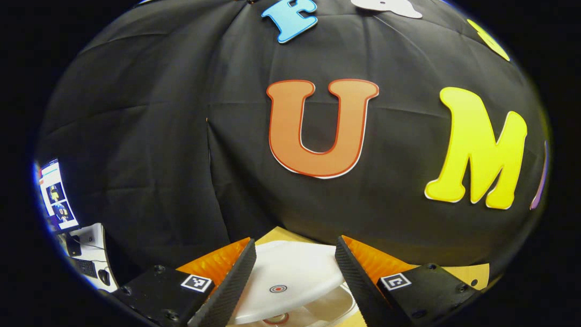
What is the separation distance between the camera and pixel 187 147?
506 millimetres

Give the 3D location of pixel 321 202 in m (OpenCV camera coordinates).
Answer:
(0.063, 0.090, 0.341)

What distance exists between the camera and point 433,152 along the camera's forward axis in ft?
0.710

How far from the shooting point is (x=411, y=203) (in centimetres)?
24.8

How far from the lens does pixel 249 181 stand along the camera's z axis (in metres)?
0.433

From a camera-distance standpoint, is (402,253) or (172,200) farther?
(172,200)

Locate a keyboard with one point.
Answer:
[86, 267]

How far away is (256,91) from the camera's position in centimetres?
38.9

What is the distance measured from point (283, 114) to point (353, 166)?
0.618ft

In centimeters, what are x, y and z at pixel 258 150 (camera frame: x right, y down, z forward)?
(-7.6, -3.6, 40.2)

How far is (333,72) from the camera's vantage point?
29.2cm

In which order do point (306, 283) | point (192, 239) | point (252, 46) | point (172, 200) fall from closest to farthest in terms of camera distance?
point (306, 283), point (252, 46), point (172, 200), point (192, 239)

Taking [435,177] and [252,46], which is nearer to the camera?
[435,177]

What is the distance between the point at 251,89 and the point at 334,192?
1.126 feet

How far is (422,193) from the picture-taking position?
0.234 meters

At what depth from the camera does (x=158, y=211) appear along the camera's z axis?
17.61 inches

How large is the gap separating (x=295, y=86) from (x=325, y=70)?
7.6cm

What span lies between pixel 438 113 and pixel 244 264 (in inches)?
13.97

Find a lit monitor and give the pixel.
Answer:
[56, 195]

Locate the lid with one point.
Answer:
(289, 274)
